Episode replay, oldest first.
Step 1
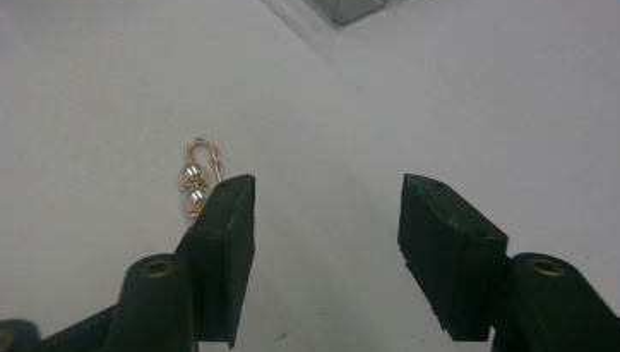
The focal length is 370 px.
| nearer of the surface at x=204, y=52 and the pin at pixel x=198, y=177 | pin at pixel x=198, y=177 |
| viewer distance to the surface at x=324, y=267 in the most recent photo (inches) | 6.6 |
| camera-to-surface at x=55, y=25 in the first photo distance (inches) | 8.6 |
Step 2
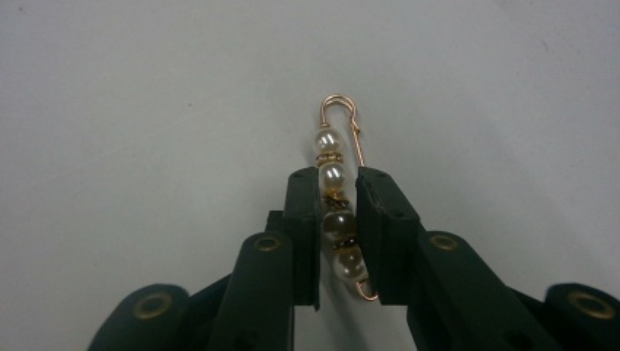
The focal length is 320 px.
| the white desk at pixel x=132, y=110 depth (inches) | 5.2 |
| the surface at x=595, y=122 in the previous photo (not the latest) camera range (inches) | 9.2 |
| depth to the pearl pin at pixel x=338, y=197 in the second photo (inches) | 3.9 |
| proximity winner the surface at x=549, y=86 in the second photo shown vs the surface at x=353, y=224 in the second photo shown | surface at x=353, y=224 in the second photo shown |
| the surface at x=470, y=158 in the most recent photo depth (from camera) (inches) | 4.8 |
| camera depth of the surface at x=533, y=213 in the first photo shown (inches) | 7.7 |
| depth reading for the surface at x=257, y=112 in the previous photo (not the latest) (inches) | 8.1 |
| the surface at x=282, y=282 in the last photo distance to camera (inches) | 2.3 |
